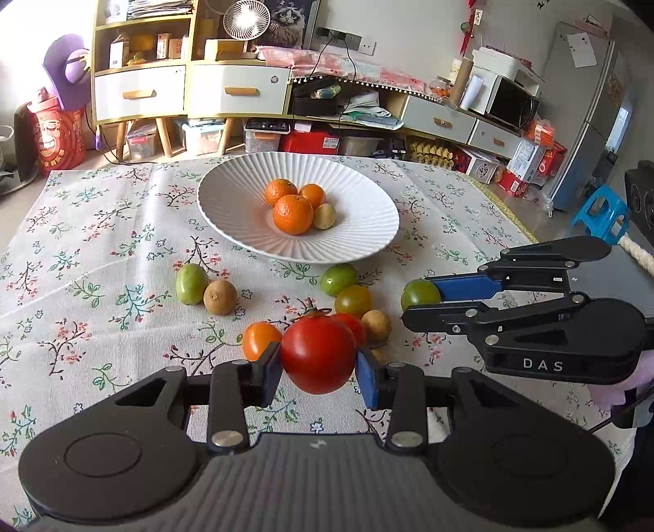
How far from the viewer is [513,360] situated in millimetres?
114

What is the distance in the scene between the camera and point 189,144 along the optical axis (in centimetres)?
108.5

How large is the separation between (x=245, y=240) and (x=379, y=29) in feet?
4.873

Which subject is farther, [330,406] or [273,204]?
[273,204]

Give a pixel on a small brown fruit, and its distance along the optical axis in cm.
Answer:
(325, 216), 30.9 cm

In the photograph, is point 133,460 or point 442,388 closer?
point 133,460

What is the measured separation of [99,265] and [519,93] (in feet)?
6.240

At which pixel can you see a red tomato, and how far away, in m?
(318, 355), 0.131 m

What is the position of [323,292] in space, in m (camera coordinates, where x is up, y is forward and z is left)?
(-0.011, 0.270, -0.005)

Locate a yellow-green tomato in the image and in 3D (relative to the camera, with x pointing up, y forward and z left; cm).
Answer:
(352, 300), at (-1.6, 24.2, -2.8)

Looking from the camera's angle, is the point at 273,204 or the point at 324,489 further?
the point at 273,204

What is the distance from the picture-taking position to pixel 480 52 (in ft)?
3.758

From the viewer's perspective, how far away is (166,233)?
0.898 feet

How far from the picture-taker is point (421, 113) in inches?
47.05

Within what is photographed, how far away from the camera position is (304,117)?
1.092 metres

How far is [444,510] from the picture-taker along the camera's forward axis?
40mm

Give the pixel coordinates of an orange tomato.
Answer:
(259, 340)

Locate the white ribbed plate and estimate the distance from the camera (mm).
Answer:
[360, 241], 285 mm

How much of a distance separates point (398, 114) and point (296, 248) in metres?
1.241

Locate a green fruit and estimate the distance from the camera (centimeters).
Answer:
(339, 279), 25.7 centimeters

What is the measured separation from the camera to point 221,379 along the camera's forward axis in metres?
0.089

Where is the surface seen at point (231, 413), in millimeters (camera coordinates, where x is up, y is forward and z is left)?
(-34, 70, 22)

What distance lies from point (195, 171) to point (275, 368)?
13.52 inches
